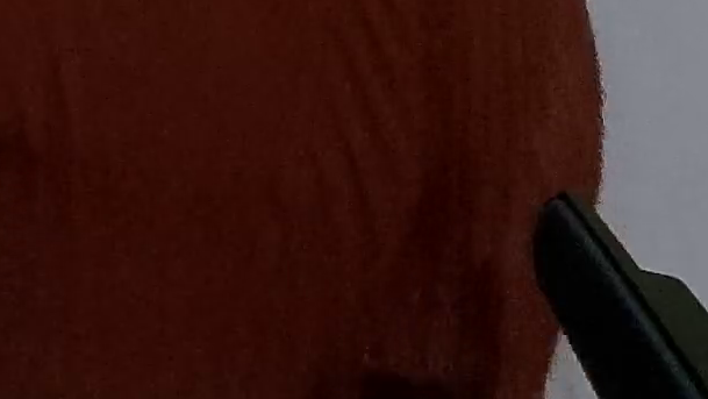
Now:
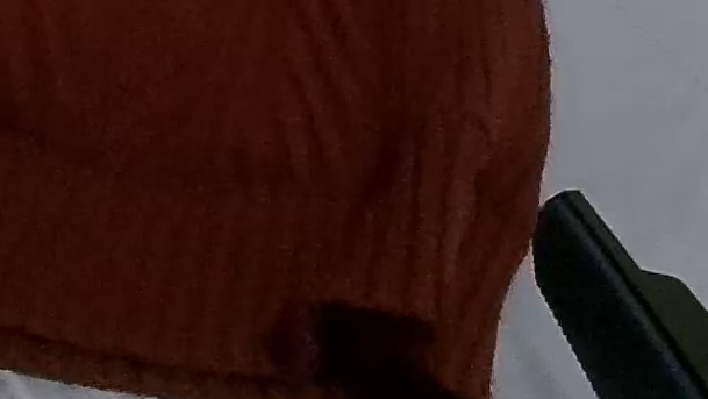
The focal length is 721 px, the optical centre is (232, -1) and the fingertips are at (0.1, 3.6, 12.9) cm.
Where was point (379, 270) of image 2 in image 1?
[427, 329]
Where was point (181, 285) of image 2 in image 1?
[213, 332]
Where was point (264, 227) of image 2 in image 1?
[303, 264]
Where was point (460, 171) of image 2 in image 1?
[511, 214]
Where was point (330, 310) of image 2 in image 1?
[371, 364]
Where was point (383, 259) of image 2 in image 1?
[431, 317]
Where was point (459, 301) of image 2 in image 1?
[510, 361]
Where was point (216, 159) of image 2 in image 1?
[251, 191]
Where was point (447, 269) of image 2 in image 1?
[498, 324]
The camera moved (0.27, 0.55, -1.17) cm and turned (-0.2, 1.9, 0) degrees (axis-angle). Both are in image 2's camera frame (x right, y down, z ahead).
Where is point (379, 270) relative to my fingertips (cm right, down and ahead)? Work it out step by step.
Match in image 1: (427, 329)
Lens distortion: too large to triangulate
Estimated depth ≈ 13.6 cm
Right of the camera ≈ 3.0 cm
Down from the camera ≈ 5.5 cm
Offset = (right, down, depth) - fingertips = (3.0, 5.5, 13.6) - (0.1, 3.6, 12.9) = (2.9, 1.9, 0.7) cm
Between the fingers? no
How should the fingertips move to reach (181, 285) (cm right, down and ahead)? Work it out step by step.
Match in image 1: (213, 332)
Lens distortion: too large to triangulate
Estimated depth ≈ 15.2 cm
Right of the camera ≈ -1.1 cm
Down from the camera ≈ 6.4 cm
Offset = (right, down, depth) - fingertips = (-1.1, 6.4, 15.2) - (0.1, 3.6, 12.9) = (-1.2, 2.8, 2.3) cm
Between the fingers? no
